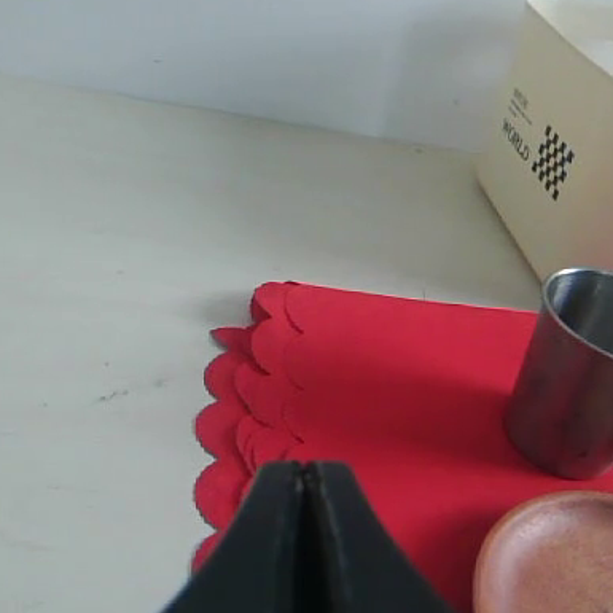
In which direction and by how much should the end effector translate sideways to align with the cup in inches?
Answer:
4.9 inches to the right
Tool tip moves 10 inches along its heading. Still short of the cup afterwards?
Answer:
No
